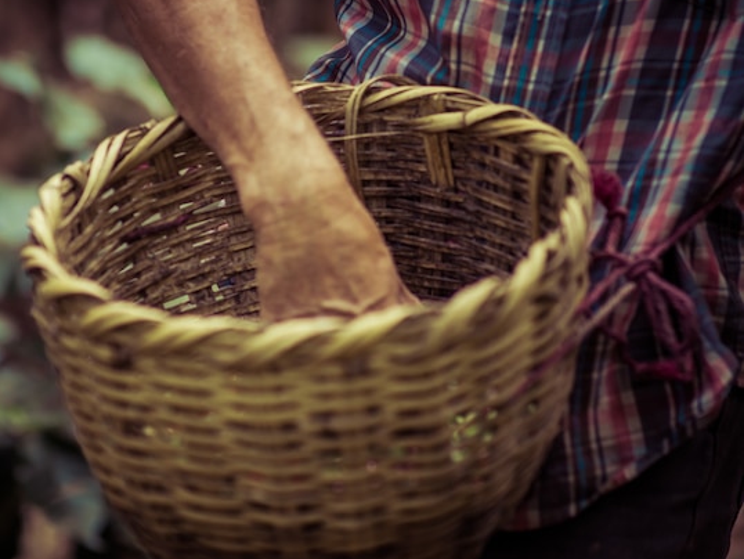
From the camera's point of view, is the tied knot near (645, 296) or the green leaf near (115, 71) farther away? green leaf
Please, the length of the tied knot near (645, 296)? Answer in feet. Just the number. 0.4
